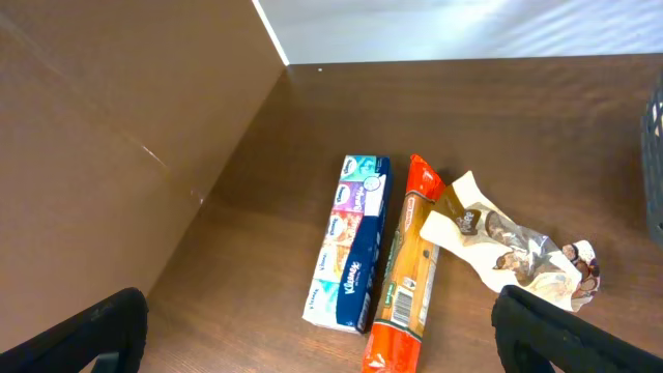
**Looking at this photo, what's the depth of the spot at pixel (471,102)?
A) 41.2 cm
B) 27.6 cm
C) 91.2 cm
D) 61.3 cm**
D

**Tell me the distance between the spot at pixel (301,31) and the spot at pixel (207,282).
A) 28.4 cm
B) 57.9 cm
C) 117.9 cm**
B

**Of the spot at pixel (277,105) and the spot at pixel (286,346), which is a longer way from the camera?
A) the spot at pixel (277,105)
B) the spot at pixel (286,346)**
A

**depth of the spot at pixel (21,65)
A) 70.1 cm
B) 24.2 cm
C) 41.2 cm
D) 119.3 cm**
C

